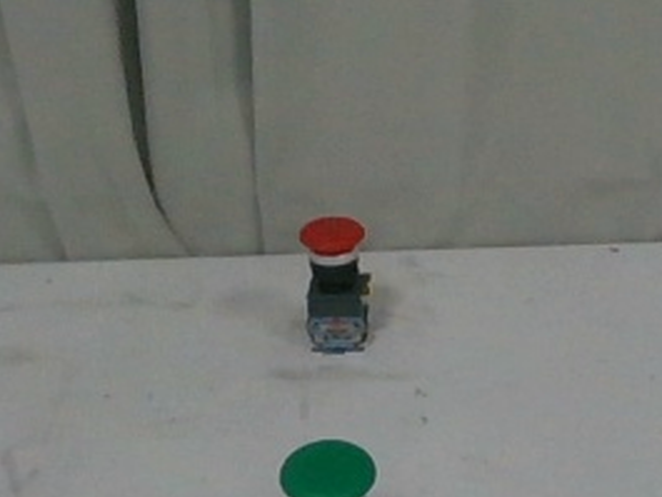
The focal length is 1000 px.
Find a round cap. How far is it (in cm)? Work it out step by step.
Location: (326, 473)
Opposite edges: (281, 480), (373, 480)
Size in pixels = 373 − 281 = 92 px
Real size ≈ 3.6 cm
Distance from the camera = focal length × real size ÷ size in pixels = 1000 × 3.6 ÷ 92 = 39.1 cm
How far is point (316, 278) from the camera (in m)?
0.587
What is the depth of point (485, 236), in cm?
70.8
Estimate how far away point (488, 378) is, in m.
0.580
